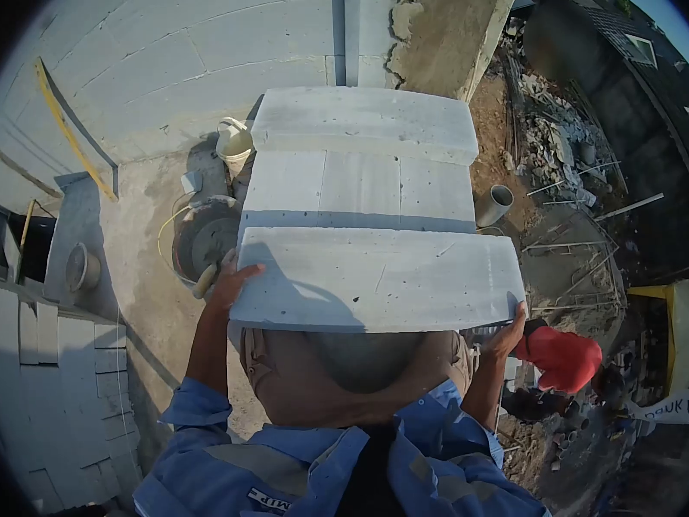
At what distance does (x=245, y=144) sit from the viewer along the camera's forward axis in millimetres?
864

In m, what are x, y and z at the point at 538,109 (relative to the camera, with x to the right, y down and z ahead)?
(4.454, -3.555, 4.176)

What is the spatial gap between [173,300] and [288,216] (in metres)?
0.611

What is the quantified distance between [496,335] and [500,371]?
0.245ft

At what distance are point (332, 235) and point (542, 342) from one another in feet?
4.561

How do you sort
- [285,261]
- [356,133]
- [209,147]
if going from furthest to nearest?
1. [209,147]
2. [356,133]
3. [285,261]

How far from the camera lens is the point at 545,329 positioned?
117.7 centimetres

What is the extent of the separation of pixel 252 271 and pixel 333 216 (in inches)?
10.07

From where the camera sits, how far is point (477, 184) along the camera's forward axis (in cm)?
423.9

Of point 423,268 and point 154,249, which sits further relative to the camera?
point 154,249

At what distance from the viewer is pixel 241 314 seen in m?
0.451

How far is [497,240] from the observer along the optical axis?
516 millimetres

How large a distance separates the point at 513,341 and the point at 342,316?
1.143ft

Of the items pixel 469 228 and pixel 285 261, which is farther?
pixel 469 228

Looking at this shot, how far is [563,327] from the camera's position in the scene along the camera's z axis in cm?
309.9

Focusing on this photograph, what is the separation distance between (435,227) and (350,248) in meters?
0.240

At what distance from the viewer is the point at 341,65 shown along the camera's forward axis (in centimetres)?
60.6

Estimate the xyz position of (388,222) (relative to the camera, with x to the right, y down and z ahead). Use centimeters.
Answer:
(10.3, -8.4, 61.2)

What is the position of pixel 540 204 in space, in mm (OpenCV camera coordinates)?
(3691, -1060, 3935)

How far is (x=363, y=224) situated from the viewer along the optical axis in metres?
0.612

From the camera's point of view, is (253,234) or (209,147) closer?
(253,234)

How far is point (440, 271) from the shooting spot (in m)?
0.492

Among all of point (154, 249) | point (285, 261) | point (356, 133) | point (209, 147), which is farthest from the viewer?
point (209, 147)
